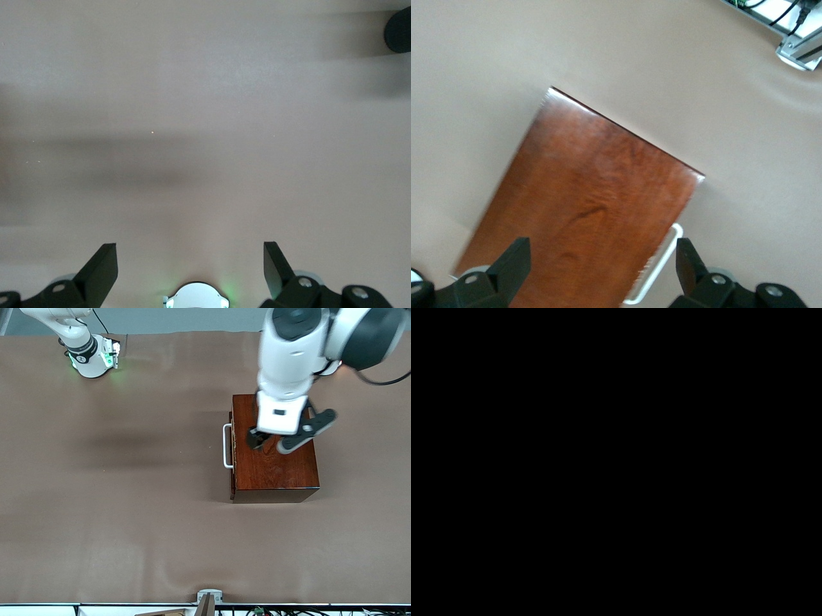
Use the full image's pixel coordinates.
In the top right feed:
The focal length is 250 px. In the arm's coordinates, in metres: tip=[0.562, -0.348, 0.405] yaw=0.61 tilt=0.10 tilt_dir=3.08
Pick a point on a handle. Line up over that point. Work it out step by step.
Handle: pixel (658, 269)
Going straight down, the gripper lands at: (622, 195)
Error right in the image ≈ 0.057 m
Error up in the image ≈ -0.140 m
Image right, in the arm's axes = (cos(yaw), sin(yaw)) = (cos(0.61), sin(0.61)) = (0.820, 0.573)
Image up, in the arm's axes = (-sin(yaw), cos(yaw)) = (-0.573, 0.820)
Move = error right × image right + error up × image up = 0.057 × (0.820, 0.573) + (-0.140) × (-0.573, 0.820) = (0.127, -0.082) m
New position = tip + move = (0.562, -0.348) + (0.127, -0.082) = (0.689, -0.430) m
Distance to move = √(0.127² + (-0.082)²) = 0.151 m
Lined up before the move (within 0.02 m)? 0.151 ≥ 0.02, so no
